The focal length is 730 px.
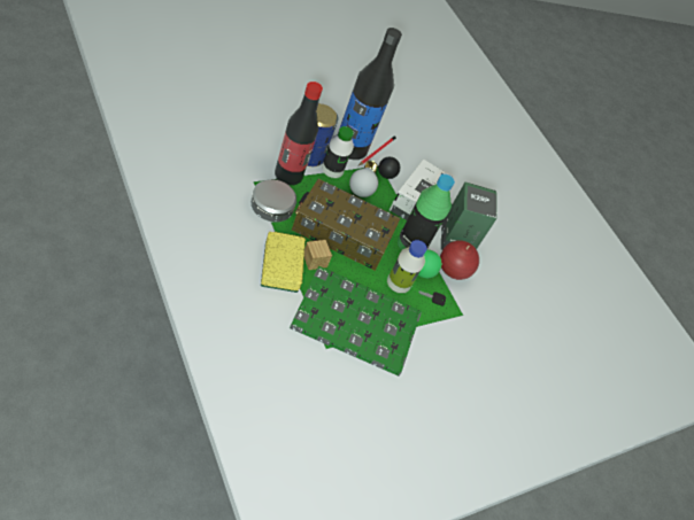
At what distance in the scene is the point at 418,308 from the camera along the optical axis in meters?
1.375

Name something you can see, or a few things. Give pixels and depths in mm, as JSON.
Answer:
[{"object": "bottle", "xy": [371, 95], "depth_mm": 1431}, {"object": "bulb", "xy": [364, 180], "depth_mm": 1465}, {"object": "cube", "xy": [317, 254], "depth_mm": 1340}]

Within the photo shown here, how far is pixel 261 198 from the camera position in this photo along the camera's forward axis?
1.388 metres

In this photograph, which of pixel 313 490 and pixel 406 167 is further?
pixel 406 167

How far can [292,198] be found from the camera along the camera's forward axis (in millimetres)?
1409

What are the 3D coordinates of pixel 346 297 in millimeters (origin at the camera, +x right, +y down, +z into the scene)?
(-1, 69, 1326)

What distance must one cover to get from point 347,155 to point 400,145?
0.205 meters

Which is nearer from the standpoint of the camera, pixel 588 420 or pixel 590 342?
pixel 588 420

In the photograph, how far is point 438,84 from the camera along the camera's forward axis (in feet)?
5.941

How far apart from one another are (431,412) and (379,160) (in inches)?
23.33

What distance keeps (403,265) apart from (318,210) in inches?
7.62

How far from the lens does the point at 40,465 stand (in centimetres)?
190.7

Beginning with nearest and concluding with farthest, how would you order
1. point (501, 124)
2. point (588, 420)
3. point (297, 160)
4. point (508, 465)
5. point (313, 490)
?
point (313, 490), point (508, 465), point (588, 420), point (297, 160), point (501, 124)

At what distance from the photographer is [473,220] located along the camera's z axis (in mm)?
1403

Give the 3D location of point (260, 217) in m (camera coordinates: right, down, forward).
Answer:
(-0.165, -0.081, 1.399)

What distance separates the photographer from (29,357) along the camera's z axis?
6.798 feet

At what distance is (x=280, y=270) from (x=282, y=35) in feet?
2.377

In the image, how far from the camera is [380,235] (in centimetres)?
138.1
